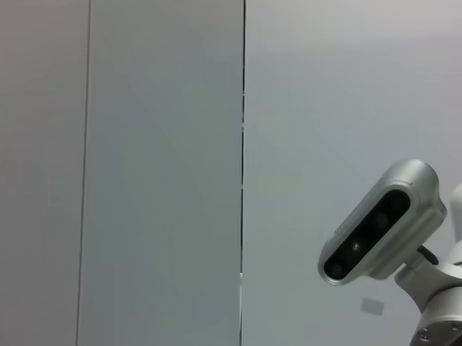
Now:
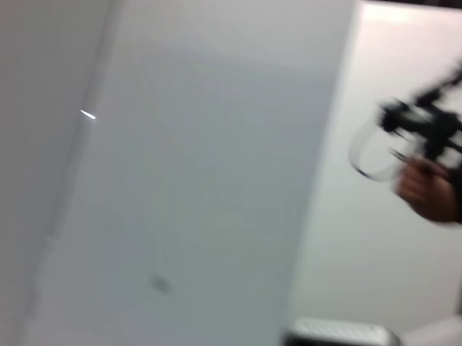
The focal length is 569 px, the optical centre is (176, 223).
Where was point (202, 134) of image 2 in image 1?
[381, 134]
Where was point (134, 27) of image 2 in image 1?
[280, 44]
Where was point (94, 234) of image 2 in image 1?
[283, 265]
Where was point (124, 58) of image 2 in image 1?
[276, 78]
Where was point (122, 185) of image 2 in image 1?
[302, 208]
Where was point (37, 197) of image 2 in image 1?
[220, 239]
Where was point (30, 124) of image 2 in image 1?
[200, 169]
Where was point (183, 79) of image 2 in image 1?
[345, 82]
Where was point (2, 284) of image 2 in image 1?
[205, 333]
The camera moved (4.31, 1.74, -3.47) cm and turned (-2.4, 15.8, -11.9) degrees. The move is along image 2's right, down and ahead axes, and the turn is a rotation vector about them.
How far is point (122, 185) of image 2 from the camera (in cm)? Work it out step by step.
Match in image 1: (302, 208)
Lens distortion: small
With the camera's turn undone = (302, 208) rotated by (2.4, -15.8, 11.9) degrees = (147, 194)
Shift in x = 147 − 122 = 25 px
Pixels from centre = 147 − 176 = -29 px
Depth = (focal length × move right − pixels from centre × move ahead) ÷ shift = (569 × 4.31 − (-29) × (-3.47)) ÷ 25 = (2452.39 − 100.63) ÷ 25 = 2351.76 ÷ 25 = 94.1 cm
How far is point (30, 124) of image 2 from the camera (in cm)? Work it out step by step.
Match in image 1: (200, 169)
Lens distortion: small
With the camera's turn undone = (200, 169) rotated by (2.4, -15.8, 11.9) degrees = (55, 133)
Shift in x = 55 − 30 = 25 px
Pixels from centre = 55 − 176 = -121 px
Depth = (focal length × move right − pixels from centre × move ahead) ÷ shift = (569 × 4.31 − (-121) × (-3.47)) ÷ 25 = (2452.39 − 419.87) ÷ 25 = 2032.52 ÷ 25 = 81.3 cm
